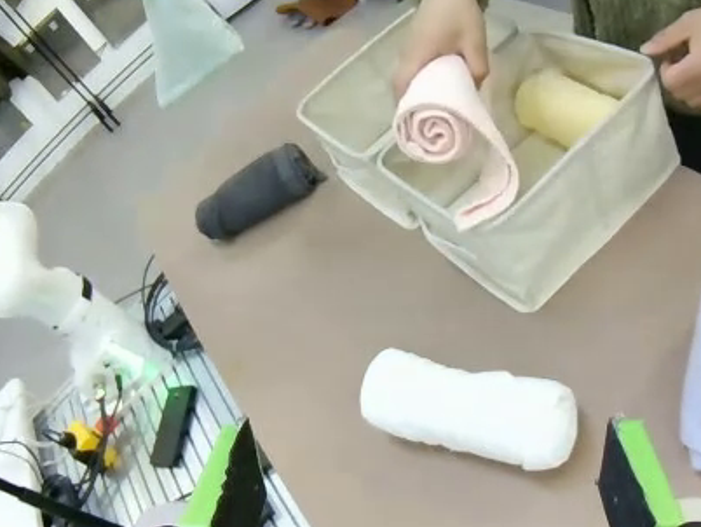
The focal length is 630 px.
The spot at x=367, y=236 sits 87.8 cm from the camera.
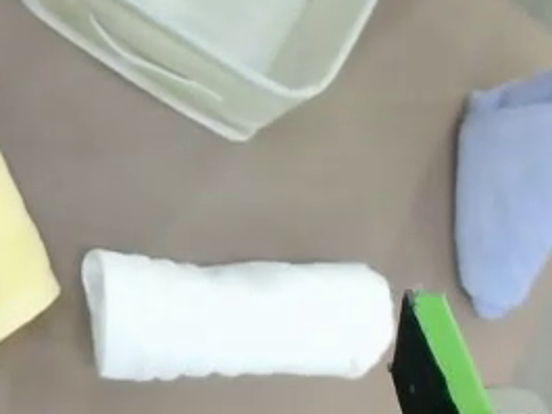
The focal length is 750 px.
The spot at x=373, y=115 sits 62.6 cm from the camera.
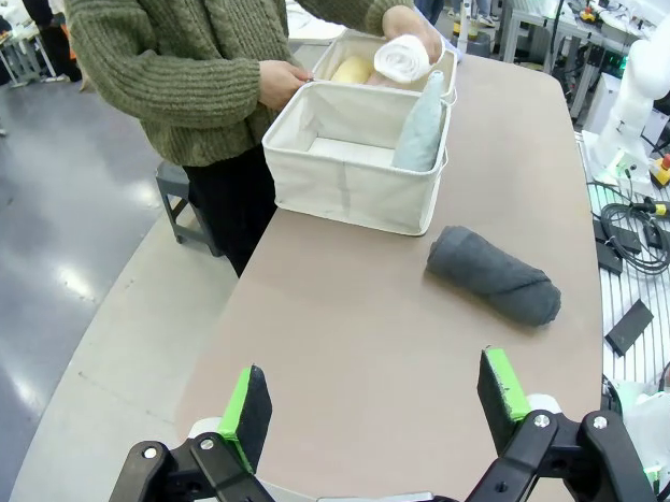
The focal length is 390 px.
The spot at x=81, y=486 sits 109.5 cm from the camera.
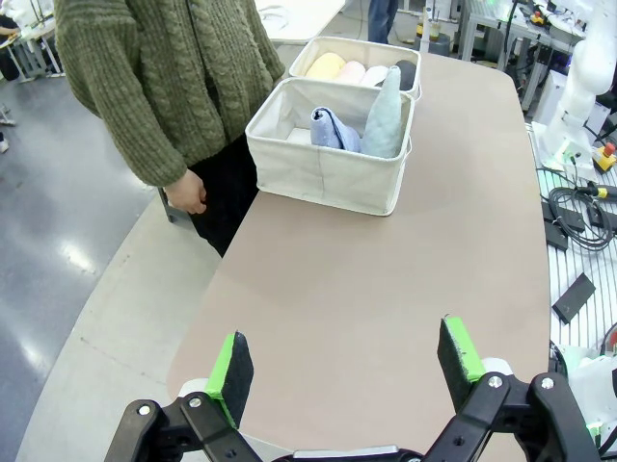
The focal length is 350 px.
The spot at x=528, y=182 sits 68.0 cm from the camera.
